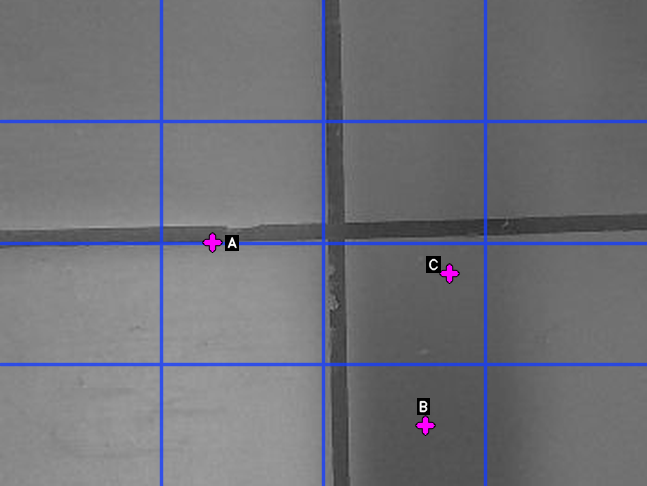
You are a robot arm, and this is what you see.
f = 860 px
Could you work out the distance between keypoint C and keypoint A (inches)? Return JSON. {"answer_in": 5.6}
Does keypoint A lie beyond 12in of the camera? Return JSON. {"answer": true}
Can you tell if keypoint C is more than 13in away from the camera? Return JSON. {"answer": true}
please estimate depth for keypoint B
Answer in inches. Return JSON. {"answer_in": 20.3}
